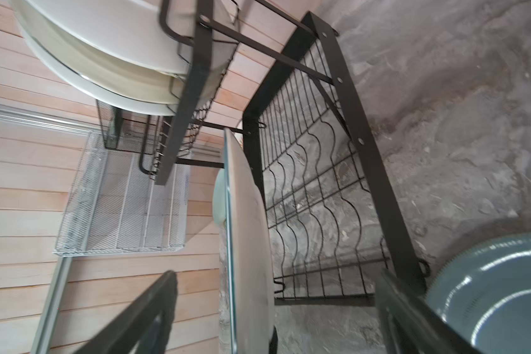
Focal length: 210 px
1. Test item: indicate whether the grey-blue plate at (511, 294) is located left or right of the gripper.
right
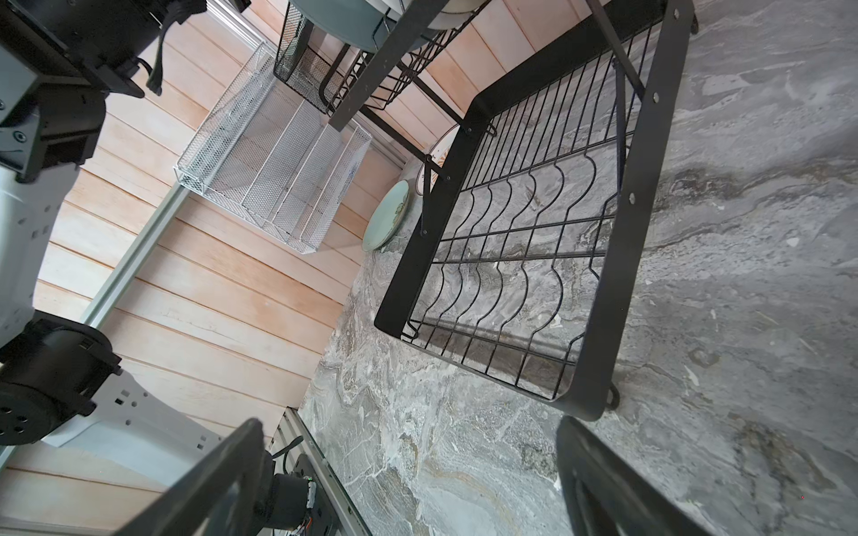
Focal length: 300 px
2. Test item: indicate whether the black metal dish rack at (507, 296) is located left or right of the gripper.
right
